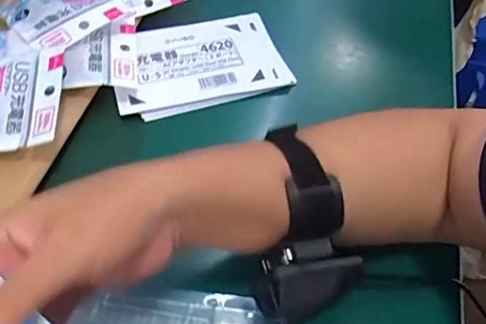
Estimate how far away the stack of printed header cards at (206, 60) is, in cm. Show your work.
Edges: (116, 103), (286, 62)
Physical span ≈ 17.3 cm
Apparent span = √((286 - 116)² + (103 - 62)²) = 175 px
Focal length ≈ 500 px
Depth = focal length · physical span / apparent span = 500 · 17.3 / 175 = 49.4 cm
